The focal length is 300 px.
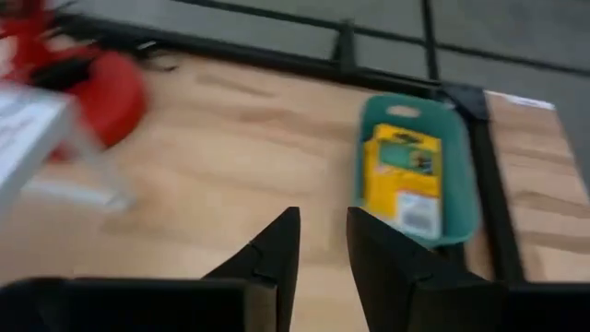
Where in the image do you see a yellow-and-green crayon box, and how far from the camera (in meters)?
(401, 177), 0.296 meters

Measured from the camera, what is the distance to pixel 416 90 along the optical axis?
0.396m

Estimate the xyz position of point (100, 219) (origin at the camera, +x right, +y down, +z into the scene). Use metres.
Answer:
(-0.183, 0.049, 0.282)

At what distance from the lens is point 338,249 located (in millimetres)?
293

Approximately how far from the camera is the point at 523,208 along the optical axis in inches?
13.29

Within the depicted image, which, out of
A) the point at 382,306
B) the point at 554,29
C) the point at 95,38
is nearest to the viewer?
the point at 382,306

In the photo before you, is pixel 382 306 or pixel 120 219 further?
pixel 120 219

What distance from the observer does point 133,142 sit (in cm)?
32.8

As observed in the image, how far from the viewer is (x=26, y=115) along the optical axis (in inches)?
6.79

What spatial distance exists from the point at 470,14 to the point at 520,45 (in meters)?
0.381

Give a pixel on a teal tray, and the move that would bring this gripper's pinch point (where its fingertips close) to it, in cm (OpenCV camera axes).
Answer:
(458, 175), offset (14.6, -1.0, 17.7)

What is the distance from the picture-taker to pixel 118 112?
321mm

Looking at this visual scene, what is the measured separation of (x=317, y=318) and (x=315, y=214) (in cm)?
9.7

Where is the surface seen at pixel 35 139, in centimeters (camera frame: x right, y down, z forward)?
(-14.4, -1.5, 16.6)

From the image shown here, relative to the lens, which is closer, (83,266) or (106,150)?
(83,266)

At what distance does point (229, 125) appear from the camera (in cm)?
35.3

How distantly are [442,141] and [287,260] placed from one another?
0.301m

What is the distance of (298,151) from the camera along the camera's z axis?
0.346 meters

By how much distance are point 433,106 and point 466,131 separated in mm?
89
